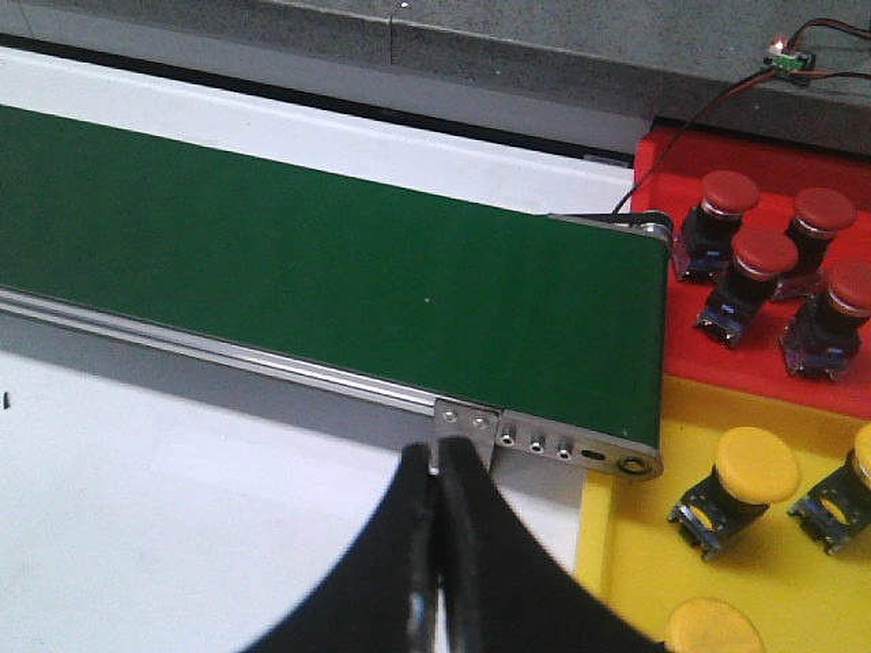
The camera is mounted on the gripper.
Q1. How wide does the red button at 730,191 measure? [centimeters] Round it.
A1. Just about 3 cm.

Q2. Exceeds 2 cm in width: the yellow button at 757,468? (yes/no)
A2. Yes

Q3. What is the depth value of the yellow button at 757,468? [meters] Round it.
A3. The camera is 0.31 m from the yellow button at 757,468.

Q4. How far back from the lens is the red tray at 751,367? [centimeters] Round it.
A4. Its depth is about 44 cm.

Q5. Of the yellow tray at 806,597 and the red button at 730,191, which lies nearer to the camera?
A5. Closer: the yellow tray

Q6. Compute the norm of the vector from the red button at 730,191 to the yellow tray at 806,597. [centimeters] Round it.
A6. My estimate is 24 cm.

